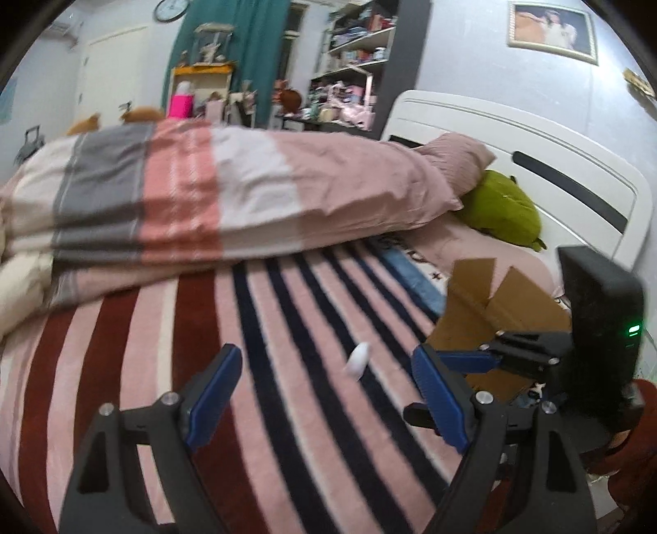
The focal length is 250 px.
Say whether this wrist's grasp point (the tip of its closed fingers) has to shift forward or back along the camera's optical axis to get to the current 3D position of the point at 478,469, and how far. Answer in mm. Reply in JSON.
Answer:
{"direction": "back", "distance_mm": 88}

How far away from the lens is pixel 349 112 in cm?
142.4

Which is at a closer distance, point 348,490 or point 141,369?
point 348,490

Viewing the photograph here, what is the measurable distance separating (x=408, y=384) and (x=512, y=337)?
0.652 ft

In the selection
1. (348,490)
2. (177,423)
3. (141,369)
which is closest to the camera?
(177,423)

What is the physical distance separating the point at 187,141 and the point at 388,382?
62.8cm

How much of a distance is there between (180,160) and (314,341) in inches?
17.96

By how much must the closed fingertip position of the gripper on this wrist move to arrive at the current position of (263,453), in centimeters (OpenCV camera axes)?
(-6.9, 15.5, 8.8)

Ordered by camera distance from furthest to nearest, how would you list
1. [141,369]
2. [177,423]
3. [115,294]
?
[115,294], [141,369], [177,423]

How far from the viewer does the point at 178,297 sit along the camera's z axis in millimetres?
381

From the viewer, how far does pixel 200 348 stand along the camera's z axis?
313mm

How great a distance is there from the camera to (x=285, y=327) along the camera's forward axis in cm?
38.6

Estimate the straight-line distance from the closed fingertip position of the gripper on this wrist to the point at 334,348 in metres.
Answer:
0.250

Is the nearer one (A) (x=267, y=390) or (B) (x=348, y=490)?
(B) (x=348, y=490)

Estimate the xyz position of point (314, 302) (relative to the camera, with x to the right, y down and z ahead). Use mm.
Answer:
(-23, 44, 451)

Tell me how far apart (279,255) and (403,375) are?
1.200ft

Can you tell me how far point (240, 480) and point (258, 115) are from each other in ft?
9.495

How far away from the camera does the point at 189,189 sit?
1.334ft

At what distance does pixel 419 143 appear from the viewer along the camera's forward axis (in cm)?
115.0

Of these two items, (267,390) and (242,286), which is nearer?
(267,390)

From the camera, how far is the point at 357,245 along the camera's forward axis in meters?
0.671

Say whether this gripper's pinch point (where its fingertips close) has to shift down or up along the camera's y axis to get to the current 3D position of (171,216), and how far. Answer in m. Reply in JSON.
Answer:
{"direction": "up", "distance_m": 0.147}

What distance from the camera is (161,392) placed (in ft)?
0.781

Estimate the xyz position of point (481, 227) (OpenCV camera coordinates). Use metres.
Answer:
(0.513, -0.167, 0.715)

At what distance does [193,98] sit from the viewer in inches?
68.14

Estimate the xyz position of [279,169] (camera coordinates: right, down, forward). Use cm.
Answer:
(-10.2, -23.1, 49.5)

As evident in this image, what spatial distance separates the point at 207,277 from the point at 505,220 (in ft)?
2.712
